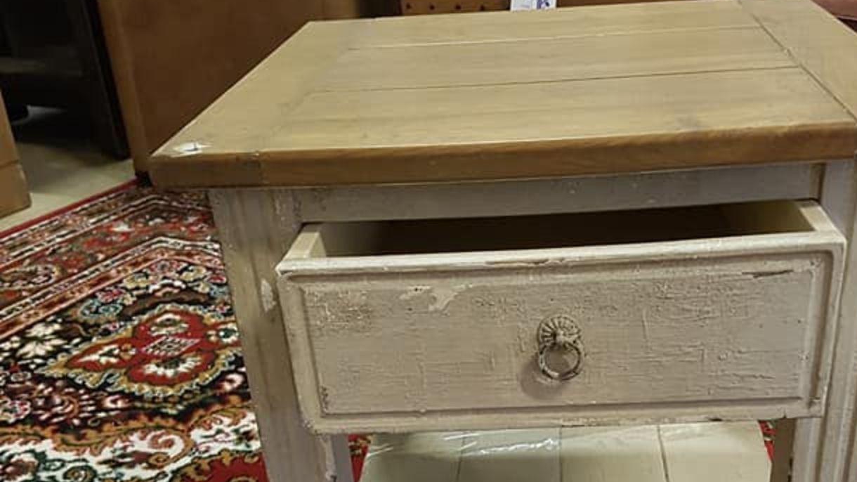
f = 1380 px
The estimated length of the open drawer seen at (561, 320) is 38.2 centimetres.
